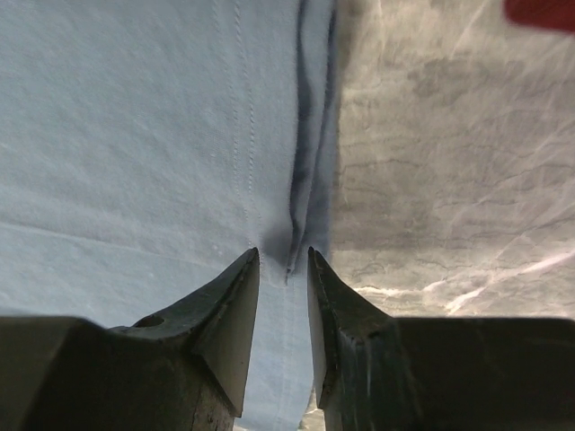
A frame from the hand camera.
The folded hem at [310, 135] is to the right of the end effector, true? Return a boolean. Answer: True
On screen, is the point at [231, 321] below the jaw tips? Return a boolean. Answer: True.
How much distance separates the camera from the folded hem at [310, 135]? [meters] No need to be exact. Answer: 0.12 metres.
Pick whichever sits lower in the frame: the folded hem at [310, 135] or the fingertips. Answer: The fingertips.
